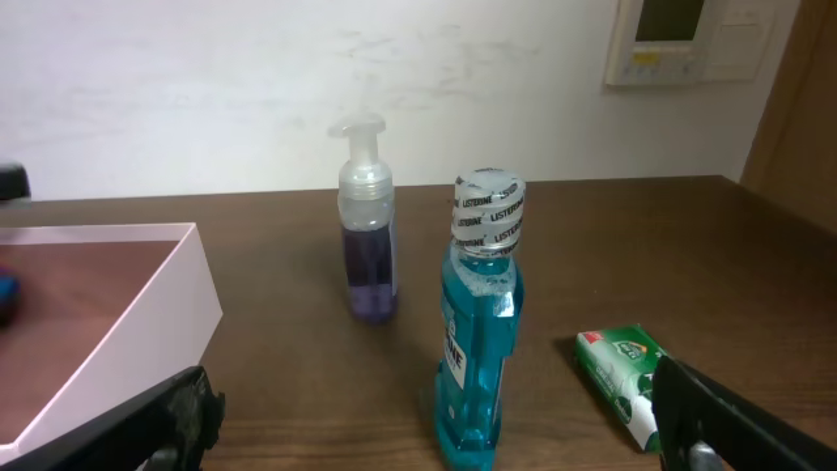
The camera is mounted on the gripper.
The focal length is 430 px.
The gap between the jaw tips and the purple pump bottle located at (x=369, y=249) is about 244 millimetres.
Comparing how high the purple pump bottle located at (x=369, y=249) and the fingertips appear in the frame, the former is higher.
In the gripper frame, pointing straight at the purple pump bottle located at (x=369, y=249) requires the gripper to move down.
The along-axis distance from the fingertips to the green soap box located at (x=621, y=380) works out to 141 millimetres.
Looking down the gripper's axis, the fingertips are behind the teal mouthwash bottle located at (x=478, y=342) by 86 millimetres.
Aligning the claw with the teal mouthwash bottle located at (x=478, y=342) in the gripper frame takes 29 millimetres right and 56 millimetres down.
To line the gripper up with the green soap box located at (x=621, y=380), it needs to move 135 millimetres right.
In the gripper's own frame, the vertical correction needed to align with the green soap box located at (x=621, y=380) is 130 millimetres down.
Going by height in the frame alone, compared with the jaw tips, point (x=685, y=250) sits higher.
